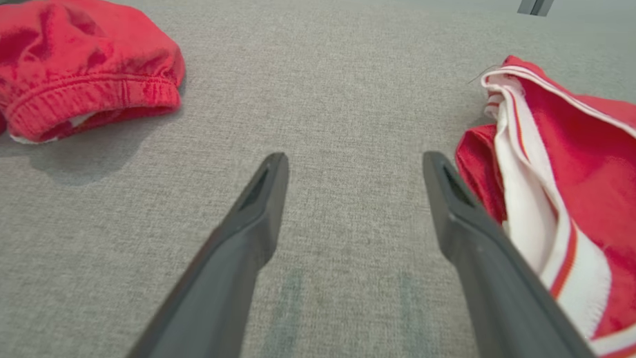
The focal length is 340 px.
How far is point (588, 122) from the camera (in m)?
0.16
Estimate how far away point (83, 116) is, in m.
0.18
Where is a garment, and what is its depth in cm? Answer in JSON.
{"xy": [58, 66], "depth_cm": 14.5}
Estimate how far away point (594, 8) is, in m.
0.68
